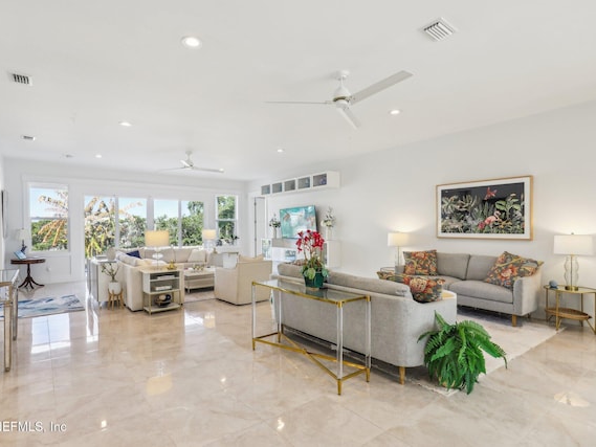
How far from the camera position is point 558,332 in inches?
164

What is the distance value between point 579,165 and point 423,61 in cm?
287

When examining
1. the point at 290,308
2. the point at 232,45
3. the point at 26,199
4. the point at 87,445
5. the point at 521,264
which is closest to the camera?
the point at 87,445

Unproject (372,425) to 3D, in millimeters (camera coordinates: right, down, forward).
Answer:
(478, 1304, 2207)

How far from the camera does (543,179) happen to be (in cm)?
473

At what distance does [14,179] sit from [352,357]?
316 inches

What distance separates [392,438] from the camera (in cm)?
208

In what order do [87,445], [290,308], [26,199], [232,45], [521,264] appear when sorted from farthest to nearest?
[26,199], [521,264], [290,308], [232,45], [87,445]

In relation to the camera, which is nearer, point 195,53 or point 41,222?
point 195,53

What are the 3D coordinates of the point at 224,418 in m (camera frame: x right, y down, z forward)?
(-0.50, 1.31, 2.27)

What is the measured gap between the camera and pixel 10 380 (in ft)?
9.09

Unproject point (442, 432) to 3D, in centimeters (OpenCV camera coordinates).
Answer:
(90, 130, 214)

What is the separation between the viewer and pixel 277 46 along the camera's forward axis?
9.18ft

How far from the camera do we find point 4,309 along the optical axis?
2862 millimetres

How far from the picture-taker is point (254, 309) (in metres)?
3.65

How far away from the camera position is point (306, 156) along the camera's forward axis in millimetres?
7284

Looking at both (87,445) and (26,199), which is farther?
(26,199)

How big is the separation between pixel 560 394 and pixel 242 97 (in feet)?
13.1

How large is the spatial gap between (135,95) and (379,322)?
3484mm

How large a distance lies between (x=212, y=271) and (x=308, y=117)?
3691 mm

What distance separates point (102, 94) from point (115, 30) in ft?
4.67

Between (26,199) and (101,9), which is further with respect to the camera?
(26,199)

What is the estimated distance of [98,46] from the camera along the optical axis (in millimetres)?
2712
